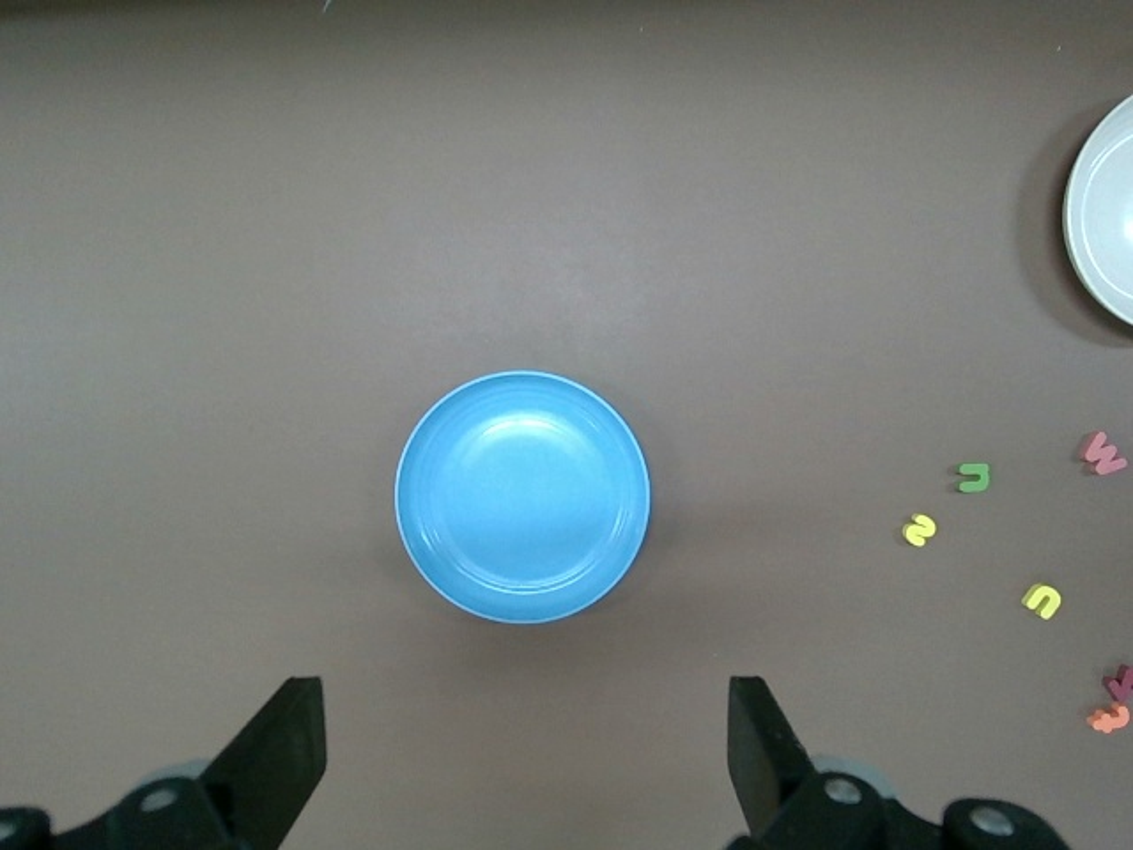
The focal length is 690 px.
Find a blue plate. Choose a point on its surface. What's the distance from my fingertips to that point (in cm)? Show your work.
Where the fingertips would meet: at (528, 692), depth ~ 16.4 cm
Blue plate: at (521, 496), depth ~ 55.0 cm
Forward = object depth - fingertip depth = 55.0 - 16.4 = 38.6 cm
Right of the fingertips ~ -3.0 cm
Down from the fingertips ~ -1.1 cm
Straight-line distance = sqrt(forward**2 + right**2 + down**2) = sqrt(38.6**2 + (-3.0)**2 + (-1.1)**2) = 38.7 cm
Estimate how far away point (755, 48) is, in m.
0.535
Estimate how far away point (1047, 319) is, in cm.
54.8
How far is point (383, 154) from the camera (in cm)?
53.9
